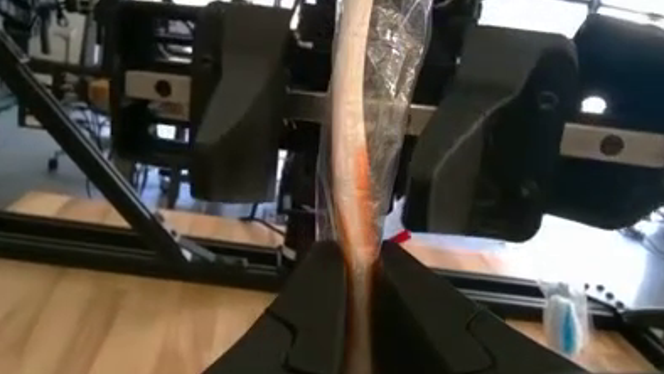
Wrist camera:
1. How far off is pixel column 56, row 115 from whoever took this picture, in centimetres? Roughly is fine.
50
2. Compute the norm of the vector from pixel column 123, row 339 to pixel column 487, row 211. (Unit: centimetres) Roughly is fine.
38
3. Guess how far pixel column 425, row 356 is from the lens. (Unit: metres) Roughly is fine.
0.07
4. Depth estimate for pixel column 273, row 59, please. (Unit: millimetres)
148
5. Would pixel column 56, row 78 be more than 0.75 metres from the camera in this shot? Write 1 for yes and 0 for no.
1
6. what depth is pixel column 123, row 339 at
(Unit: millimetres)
449
